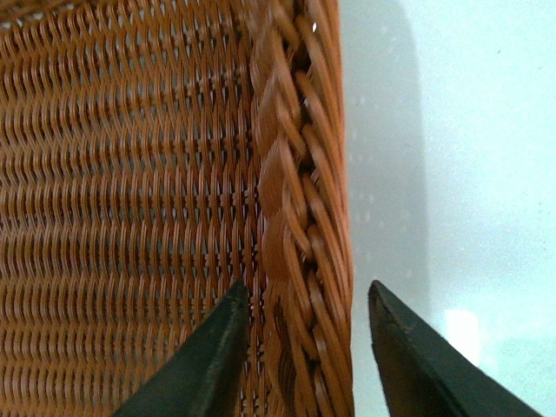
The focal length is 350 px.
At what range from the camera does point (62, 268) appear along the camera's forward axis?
0.524 ft

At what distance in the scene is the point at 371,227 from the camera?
136 mm

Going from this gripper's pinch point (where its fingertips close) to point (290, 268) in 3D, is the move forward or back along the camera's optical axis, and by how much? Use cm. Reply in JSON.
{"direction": "back", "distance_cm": 2.0}

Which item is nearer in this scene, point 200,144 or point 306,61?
point 306,61

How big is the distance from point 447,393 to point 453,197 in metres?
0.086

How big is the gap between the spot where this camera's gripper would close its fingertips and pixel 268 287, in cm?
3.5

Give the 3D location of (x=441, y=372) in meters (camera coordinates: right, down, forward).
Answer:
(0.031, 0.030, 0.065)

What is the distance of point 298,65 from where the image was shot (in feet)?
0.264

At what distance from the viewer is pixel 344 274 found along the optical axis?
0.079m

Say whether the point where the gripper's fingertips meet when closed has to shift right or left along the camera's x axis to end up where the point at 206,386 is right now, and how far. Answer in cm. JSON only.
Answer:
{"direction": "left", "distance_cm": 2.1}

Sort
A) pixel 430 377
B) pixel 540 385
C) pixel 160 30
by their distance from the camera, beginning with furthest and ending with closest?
pixel 160 30 > pixel 540 385 > pixel 430 377

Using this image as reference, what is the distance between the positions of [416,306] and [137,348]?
0.118 meters

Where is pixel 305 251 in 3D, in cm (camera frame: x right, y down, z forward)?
(0.6, 0.9, 7.9)

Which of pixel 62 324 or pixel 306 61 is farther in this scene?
pixel 62 324

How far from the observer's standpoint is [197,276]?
5.67 inches

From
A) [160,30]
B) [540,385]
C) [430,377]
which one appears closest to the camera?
[430,377]

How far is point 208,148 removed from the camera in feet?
0.472

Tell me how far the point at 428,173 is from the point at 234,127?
7.9 cm

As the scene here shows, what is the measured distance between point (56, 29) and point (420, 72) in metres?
0.166

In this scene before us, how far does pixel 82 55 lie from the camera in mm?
159

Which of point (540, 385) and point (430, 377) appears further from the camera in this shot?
point (540, 385)

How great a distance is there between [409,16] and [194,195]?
0.111 meters

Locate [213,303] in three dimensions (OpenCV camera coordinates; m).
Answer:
(-0.027, 0.038, 0.143)

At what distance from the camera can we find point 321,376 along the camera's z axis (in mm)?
78

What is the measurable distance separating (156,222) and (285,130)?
8.9cm

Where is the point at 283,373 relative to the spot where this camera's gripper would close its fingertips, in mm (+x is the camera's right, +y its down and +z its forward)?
(-6, 21, -7)

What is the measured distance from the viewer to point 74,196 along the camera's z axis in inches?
6.19
